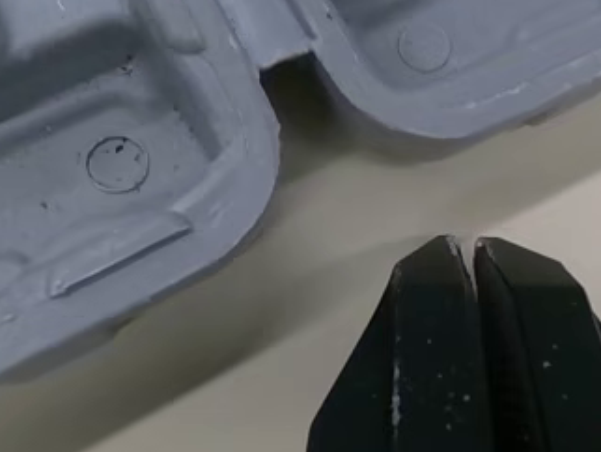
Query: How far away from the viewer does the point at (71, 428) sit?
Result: 9.9 cm from the camera.
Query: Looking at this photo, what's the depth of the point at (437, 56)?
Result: It's 10.9 cm away.
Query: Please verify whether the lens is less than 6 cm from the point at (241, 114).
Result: No
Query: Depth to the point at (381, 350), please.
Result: I'd estimate 7.3 cm.
